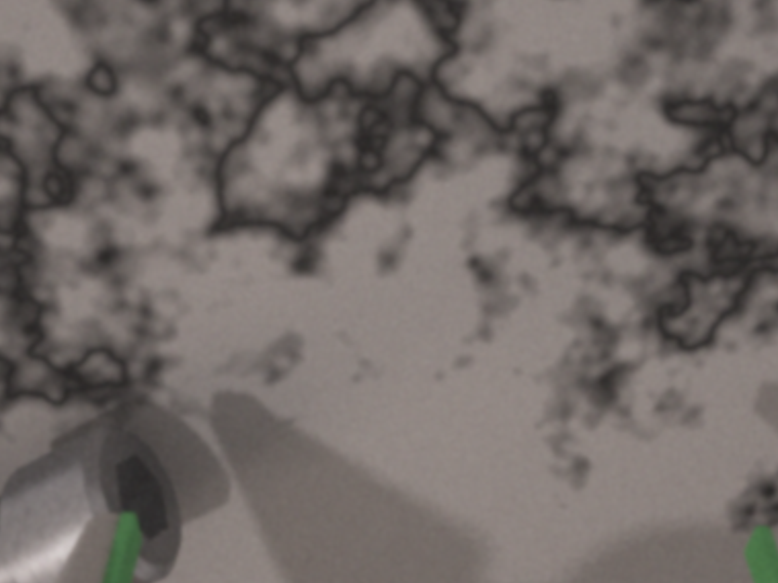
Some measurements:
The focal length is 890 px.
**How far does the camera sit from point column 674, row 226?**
Depth: 14.1 centimetres.

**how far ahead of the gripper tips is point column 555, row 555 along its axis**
2.3 centimetres from the fingertips.

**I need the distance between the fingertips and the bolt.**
6.6 centimetres.

